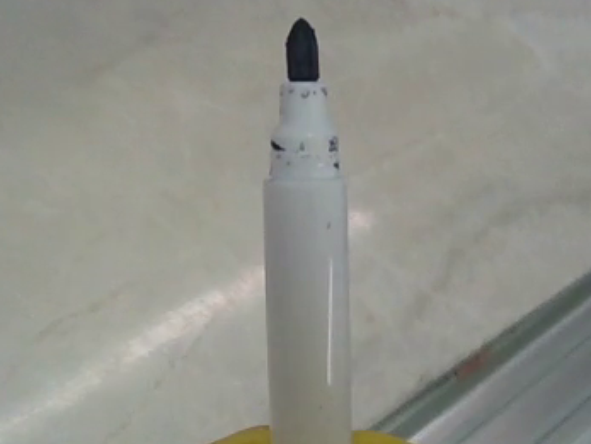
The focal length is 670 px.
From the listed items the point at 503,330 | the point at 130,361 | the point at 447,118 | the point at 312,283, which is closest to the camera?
the point at 312,283

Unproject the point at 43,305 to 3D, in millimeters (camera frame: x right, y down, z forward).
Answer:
(-73, 24, 195)

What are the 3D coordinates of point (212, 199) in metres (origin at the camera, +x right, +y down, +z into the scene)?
(-0.026, -0.007, 0.215)

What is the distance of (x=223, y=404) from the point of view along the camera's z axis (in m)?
0.226

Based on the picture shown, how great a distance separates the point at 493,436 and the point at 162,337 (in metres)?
0.157

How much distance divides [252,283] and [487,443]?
0.448ft

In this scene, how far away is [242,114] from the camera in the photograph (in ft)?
0.708

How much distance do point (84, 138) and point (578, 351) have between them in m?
0.236

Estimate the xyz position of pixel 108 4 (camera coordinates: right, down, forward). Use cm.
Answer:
(-5.4, -6.3, 19.3)

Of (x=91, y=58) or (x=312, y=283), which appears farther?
(x=91, y=58)

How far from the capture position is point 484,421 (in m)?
0.283

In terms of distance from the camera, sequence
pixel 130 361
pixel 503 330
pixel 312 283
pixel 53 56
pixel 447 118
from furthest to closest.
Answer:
pixel 503 330, pixel 447 118, pixel 130 361, pixel 53 56, pixel 312 283

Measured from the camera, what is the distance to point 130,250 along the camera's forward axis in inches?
8.07

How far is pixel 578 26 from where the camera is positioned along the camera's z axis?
0.278 m

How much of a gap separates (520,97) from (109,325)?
7.12 inches

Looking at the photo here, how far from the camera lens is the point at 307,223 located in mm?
75

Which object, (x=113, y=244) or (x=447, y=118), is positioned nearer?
(x=113, y=244)

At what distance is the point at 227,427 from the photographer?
0.747 ft

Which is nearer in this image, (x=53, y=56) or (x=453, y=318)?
(x=53, y=56)

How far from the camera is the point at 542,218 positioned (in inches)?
11.17

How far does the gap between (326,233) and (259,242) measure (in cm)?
14.9

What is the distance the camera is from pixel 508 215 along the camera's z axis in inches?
10.79

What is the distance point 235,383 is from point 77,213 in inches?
3.07
